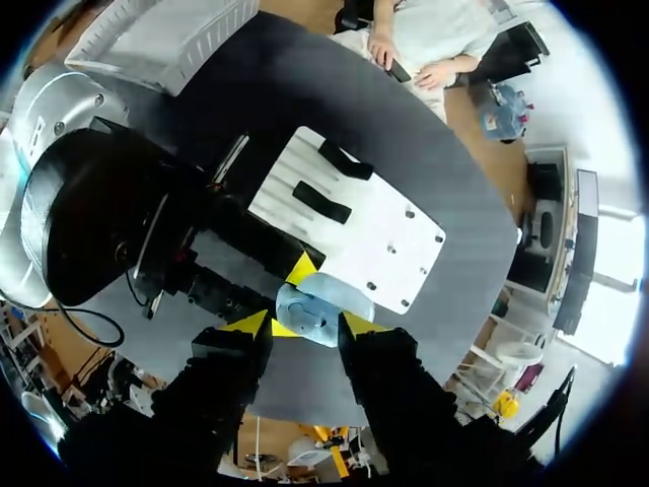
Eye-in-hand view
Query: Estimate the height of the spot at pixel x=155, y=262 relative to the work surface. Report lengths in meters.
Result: 0.165 m
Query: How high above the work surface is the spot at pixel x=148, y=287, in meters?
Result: 0.163 m
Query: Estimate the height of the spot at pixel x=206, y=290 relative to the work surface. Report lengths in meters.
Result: 0.153 m
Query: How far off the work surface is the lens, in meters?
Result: 0.270 m
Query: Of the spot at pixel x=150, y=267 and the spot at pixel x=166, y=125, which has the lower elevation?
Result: The spot at pixel x=166, y=125
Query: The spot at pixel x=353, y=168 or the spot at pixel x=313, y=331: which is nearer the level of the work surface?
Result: The spot at pixel x=353, y=168
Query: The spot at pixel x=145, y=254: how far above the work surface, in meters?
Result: 0.168 m
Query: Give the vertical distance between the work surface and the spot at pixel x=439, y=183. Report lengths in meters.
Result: 0.000 m
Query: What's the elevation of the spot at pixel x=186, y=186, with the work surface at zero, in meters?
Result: 0.163 m
